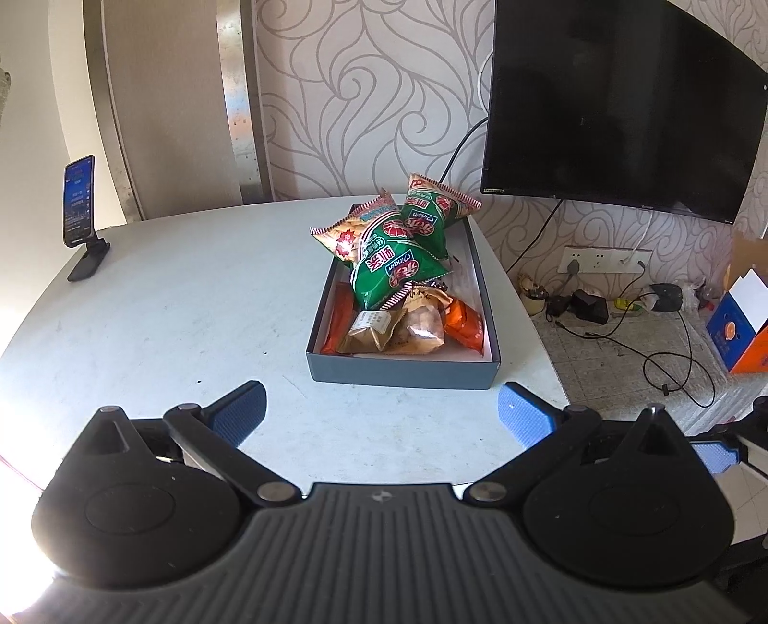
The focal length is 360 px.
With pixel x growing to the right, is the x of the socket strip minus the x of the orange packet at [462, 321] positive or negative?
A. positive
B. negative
A
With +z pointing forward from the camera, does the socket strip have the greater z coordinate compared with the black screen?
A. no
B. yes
B
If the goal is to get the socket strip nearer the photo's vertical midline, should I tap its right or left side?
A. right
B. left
A
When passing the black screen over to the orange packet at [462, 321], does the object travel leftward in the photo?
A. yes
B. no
A
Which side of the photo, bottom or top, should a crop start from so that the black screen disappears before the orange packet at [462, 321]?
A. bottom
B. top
B
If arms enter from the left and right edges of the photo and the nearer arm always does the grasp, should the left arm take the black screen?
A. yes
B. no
B
